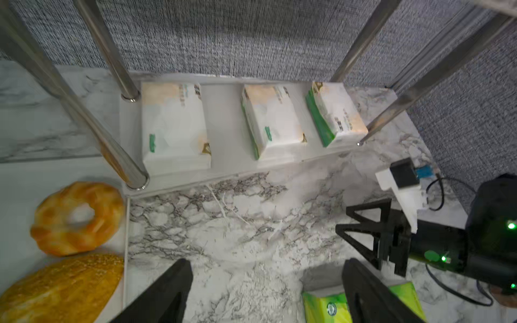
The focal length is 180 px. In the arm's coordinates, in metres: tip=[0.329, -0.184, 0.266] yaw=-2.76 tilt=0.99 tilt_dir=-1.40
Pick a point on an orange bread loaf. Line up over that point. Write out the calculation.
Orange bread loaf: at (62, 288)
Where the gripper would land: (221, 266)
Error right in the picture ≈ -0.189 m
Error up in the picture ≈ -0.020 m
Picture right, in the arm's axes = (cos(yaw), sin(yaw)) = (cos(-2.76), sin(-2.76)) = (-0.928, -0.372)
Picture up, in the arm's axes = (-sin(yaw), cos(yaw)) = (0.372, -0.928)
Move = error right · picture right + error up · picture up = -0.189 · (-0.928, -0.372) + (-0.020) · (0.372, -0.928) = (0.168, 0.089) m
Goal = tip + move = (0.329, -0.184) + (0.168, 0.089) = (0.497, -0.095) m
Distance to move = √(0.168² + 0.089²) = 0.190 m
Already lined up (within 0.02 m)? 0.190 ≥ 0.02, so no
